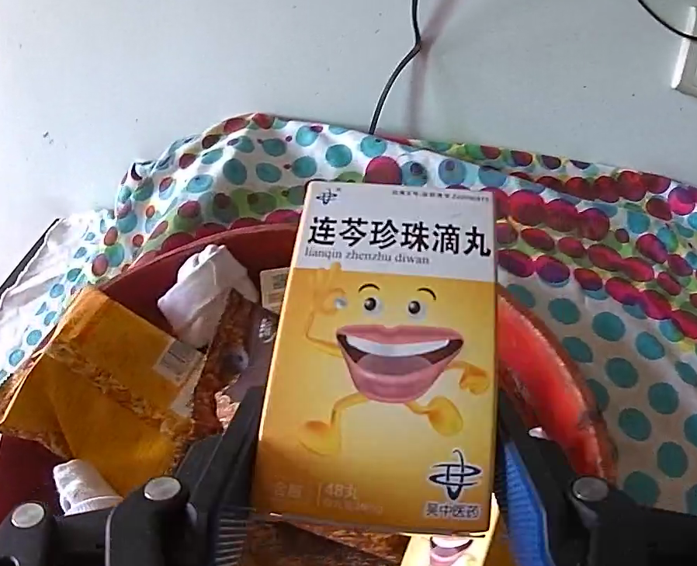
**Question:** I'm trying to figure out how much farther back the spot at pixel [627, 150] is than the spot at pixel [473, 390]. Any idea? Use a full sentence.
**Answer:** The additional distance from the camera to the spot at pixel [627, 150], beyond the spot at pixel [473, 390], is 29.8 cm.

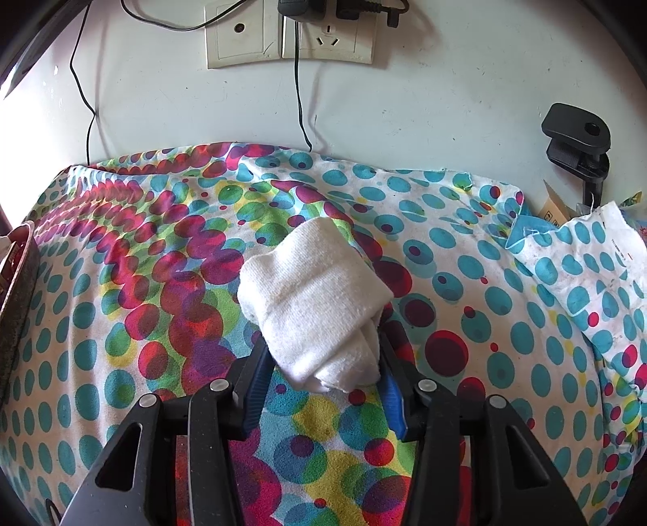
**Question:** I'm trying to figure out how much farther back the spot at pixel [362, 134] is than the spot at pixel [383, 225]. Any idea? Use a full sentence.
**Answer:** The additional distance from the camera to the spot at pixel [362, 134], beyond the spot at pixel [383, 225], is 3.6 cm.

